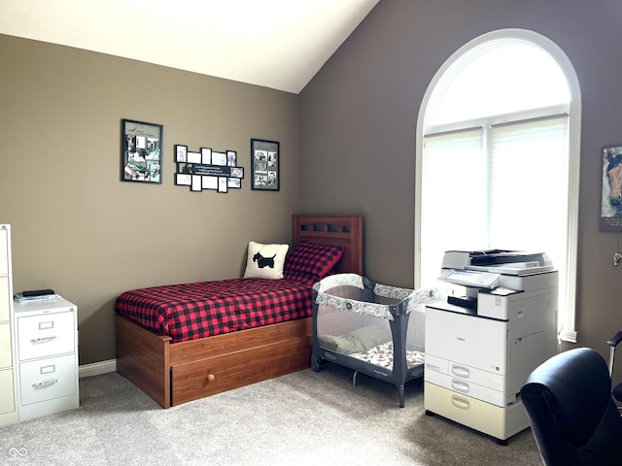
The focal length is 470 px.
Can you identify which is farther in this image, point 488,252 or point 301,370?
point 301,370

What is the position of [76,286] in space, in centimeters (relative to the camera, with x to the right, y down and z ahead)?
(-180, 41, 363)

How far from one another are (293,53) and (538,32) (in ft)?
6.89

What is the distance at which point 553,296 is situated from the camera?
9.29 feet

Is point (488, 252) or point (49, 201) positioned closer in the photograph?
point (488, 252)

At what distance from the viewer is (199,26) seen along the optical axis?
373 cm

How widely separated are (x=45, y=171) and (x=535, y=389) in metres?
3.50

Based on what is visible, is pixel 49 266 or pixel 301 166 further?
pixel 301 166

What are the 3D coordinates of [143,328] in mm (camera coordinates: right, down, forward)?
(-1180, 674, 3336)

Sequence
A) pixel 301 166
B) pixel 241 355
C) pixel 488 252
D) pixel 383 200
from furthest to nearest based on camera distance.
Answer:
1. pixel 301 166
2. pixel 383 200
3. pixel 241 355
4. pixel 488 252

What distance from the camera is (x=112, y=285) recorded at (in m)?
3.79

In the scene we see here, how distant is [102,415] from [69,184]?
5.57 ft

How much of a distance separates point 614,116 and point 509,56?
2.90 feet

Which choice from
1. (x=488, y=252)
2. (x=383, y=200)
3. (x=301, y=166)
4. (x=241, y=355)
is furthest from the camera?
(x=301, y=166)

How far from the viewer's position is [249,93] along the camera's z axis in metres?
4.53

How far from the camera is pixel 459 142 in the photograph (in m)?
3.56

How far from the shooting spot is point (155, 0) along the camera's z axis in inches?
133

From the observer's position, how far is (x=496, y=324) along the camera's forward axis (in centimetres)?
257

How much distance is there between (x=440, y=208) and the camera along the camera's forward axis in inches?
146

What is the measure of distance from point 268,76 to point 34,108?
2019 millimetres

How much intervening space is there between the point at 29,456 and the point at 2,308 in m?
0.90

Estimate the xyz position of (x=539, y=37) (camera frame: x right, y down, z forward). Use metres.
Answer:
(1.45, -1.24, 3.00)

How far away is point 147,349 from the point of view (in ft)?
10.6
